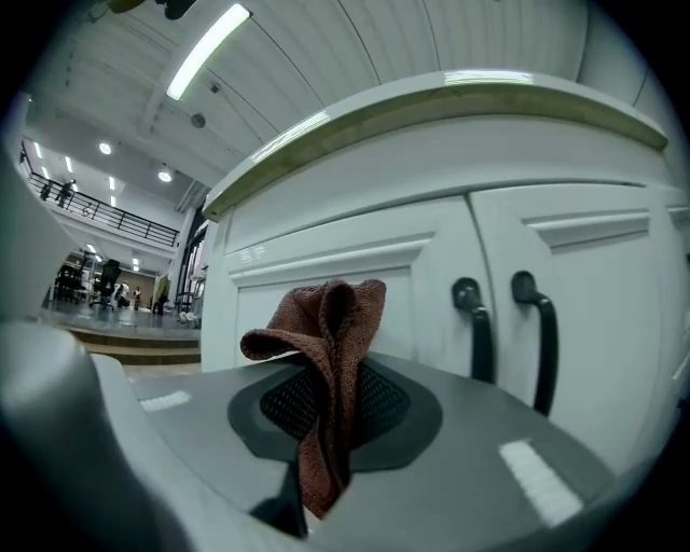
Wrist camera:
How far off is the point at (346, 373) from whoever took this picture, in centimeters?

8.6

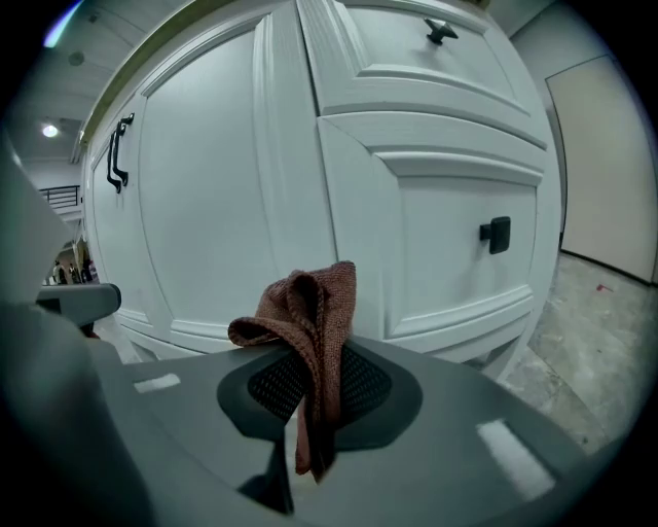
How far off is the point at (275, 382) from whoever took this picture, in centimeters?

6.3

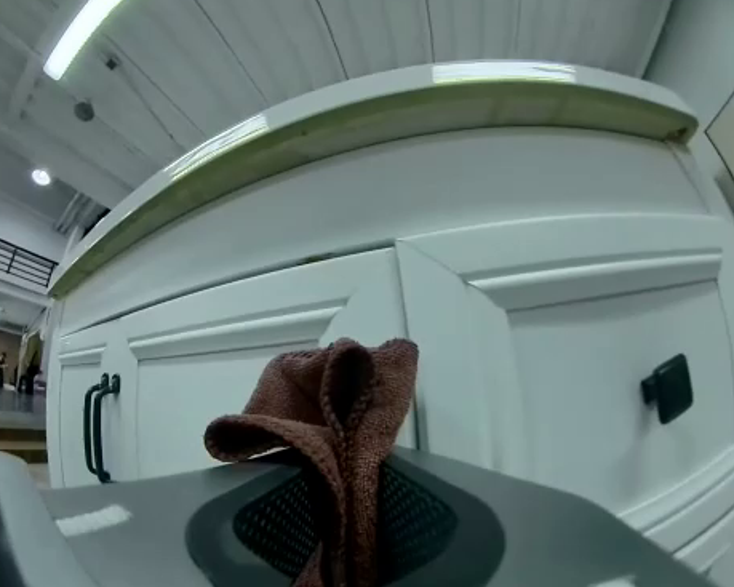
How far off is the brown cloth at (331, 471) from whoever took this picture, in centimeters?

7.3

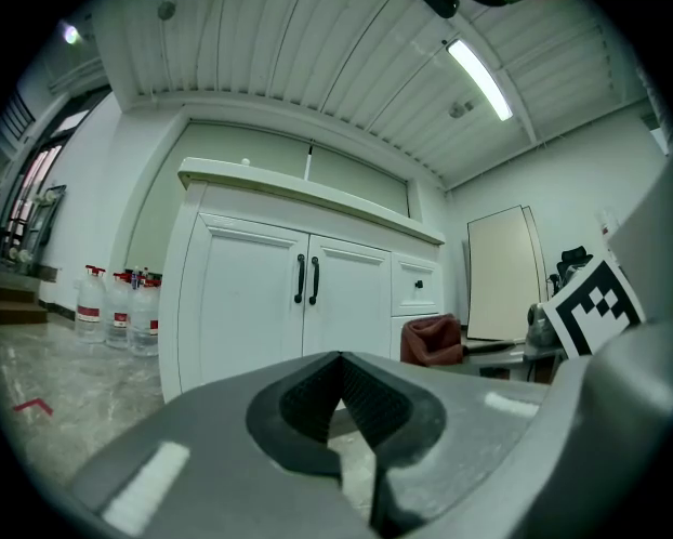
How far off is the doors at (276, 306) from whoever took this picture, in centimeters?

37.5

